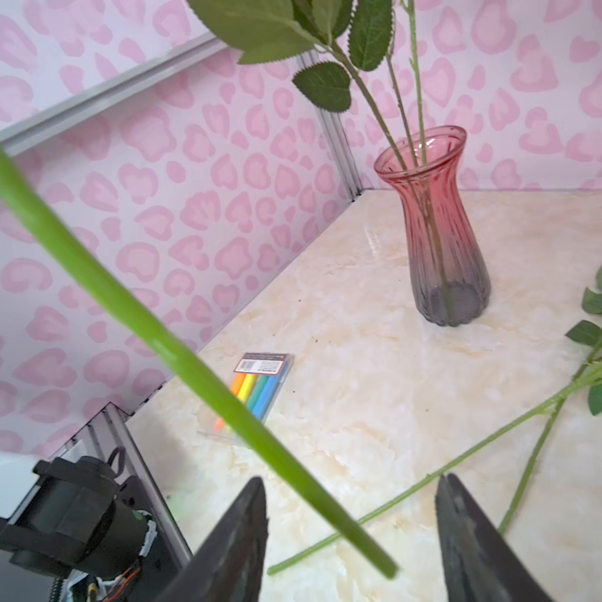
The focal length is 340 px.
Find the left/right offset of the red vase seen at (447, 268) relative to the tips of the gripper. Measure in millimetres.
123 mm right

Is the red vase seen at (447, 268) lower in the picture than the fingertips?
no

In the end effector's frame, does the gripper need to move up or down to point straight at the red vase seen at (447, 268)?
down

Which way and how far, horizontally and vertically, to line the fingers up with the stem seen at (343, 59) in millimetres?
0 mm left, 122 mm up

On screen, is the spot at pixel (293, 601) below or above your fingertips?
below

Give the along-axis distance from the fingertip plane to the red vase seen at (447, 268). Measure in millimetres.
319 mm

